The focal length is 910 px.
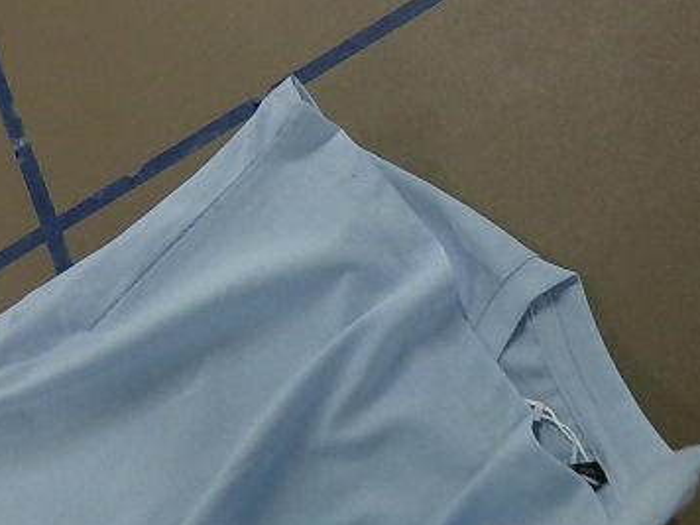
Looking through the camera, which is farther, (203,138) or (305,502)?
(203,138)

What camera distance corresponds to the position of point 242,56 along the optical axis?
490mm

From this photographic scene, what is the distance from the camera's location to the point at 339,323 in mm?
417

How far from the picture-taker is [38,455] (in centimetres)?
44.7

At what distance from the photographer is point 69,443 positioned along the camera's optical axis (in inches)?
17.45

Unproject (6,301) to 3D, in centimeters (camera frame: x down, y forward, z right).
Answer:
(2.1, 48.8, -17.6)

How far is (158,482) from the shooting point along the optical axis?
1.379 ft

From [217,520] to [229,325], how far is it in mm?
90

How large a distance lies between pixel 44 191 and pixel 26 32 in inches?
4.23

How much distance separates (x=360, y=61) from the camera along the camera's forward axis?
0.46 m

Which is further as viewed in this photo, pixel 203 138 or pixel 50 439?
pixel 203 138

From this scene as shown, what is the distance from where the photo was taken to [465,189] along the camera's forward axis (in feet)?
1.38

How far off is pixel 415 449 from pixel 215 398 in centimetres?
10.1

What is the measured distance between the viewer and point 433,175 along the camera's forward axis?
16.83 inches

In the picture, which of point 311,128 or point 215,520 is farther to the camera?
point 311,128

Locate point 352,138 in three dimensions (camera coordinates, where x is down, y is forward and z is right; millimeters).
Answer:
(-60, 449, 2)

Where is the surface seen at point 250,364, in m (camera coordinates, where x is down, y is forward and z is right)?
(0.048, 0.425, -0.046)

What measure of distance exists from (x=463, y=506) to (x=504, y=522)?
18mm

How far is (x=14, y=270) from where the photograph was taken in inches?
19.40

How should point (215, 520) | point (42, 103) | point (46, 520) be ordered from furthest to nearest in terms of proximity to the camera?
point (42, 103) > point (46, 520) > point (215, 520)

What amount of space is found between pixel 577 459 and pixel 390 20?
23.9 centimetres

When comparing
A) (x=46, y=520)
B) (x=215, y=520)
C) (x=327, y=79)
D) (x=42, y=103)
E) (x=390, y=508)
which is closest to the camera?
(x=390, y=508)
